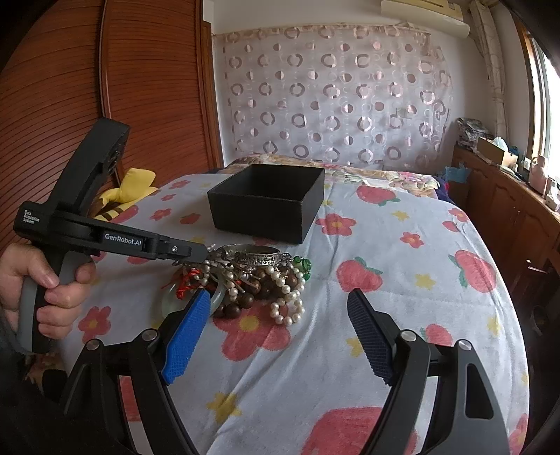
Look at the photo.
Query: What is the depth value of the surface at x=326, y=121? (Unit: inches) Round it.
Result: 72 in.
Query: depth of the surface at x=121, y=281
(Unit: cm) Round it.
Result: 21 cm.
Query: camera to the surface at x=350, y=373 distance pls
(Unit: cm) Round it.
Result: 13 cm.
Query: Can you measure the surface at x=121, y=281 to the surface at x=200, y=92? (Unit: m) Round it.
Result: 1.33 m.
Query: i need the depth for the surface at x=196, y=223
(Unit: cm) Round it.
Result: 32 cm.
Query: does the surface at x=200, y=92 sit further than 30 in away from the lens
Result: Yes.
